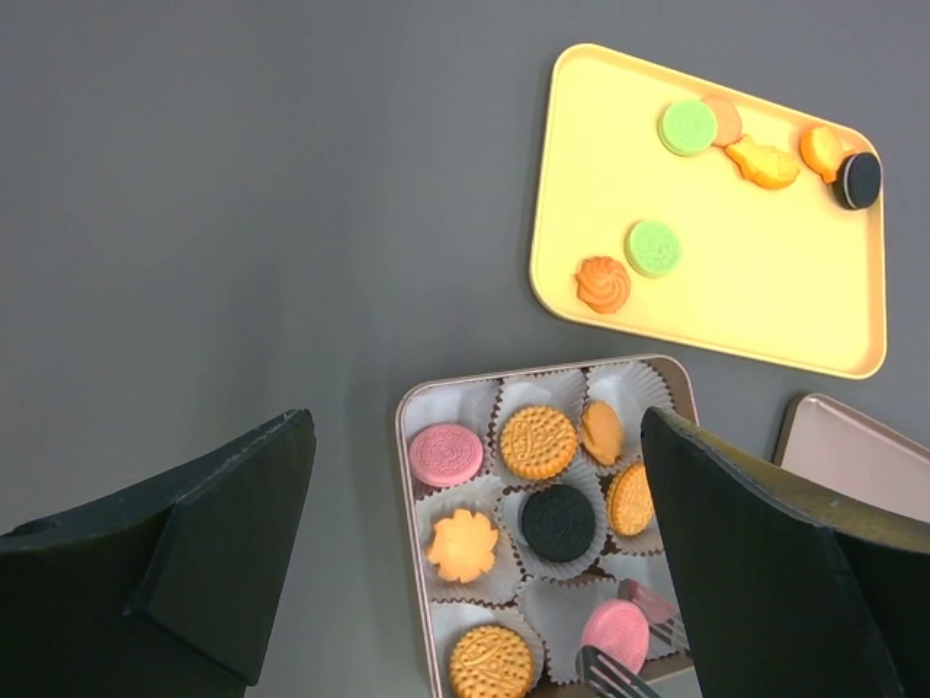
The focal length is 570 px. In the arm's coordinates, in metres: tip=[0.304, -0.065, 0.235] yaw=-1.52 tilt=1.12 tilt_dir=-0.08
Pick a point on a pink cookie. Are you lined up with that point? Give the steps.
Pink cookie: pixel (446, 451)
Spot straight below the gripper: (386, 459)
Offset right in the picture: about 0.033 m
Offset up in the picture: about 0.004 m
Picture right, in the arm's axes = (cos(yaw), sin(yaw)) = (cos(-1.52), sin(-1.52)) = (0.051, -0.999)
Picture up, in the arm's axes = (-sin(yaw), cos(yaw)) = (0.999, 0.051)
Move = offset right * picture right + offset up * picture up = 0.033 * (0.051, -0.999) + 0.004 * (0.999, 0.051) = (0.006, -0.033) m
New position = tip + move = (0.304, -0.065) + (0.006, -0.033) = (0.310, -0.098) m
Length of the move = sqrt(0.006^2 + (-0.033)^2) = 0.034 m
Lined up (within 0.02 m)? 0.034 >= 0.02, so no
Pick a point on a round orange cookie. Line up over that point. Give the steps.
Round orange cookie: pixel (538, 439)
Spot straight below the gripper: (386, 459)
Offset right in the picture: about 0.091 m
Offset up in the picture: about 0.011 m
Picture right, in the arm's axes = (cos(yaw), sin(yaw)) = (cos(-1.52), sin(-1.52)) = (0.051, -0.999)
Picture up, in the arm's axes = (-sin(yaw), cos(yaw)) = (0.999, 0.051)
Move = offset right * picture right + offset up * picture up = 0.091 * (0.051, -0.999) + 0.011 * (0.999, 0.051) = (0.016, -0.090) m
New position = tip + move = (0.304, -0.065) + (0.016, -0.090) = (0.320, -0.155) m
Length of the move = sqrt(0.016^2 + (-0.090)^2) = 0.091 m
Lined up before moving (within 0.02 m)? 0.091 >= 0.02, so no
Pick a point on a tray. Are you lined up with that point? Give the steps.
Tray: pixel (776, 282)
Spot straight below the gripper: (386, 459)
Offset right in the picture: about 0.305 m
Offset up in the picture: about 0.142 m
Picture right, in the arm's axes = (cos(yaw), sin(yaw)) = (cos(-1.52), sin(-1.52)) = (0.051, -0.999)
Picture up, in the arm's axes = (-sin(yaw), cos(yaw)) = (0.999, 0.051)
Move = offset right * picture right + offset up * picture up = 0.305 * (0.051, -0.999) + 0.142 * (0.999, 0.051) = (0.157, -0.297) m
New position = tip + move = (0.304, -0.065) + (0.157, -0.297) = (0.461, -0.362) m
Length of the move = sqrt(0.157^2 + (-0.297)^2) = 0.336 m
Lined up (within 0.02 m)? 0.336 >= 0.02, so no
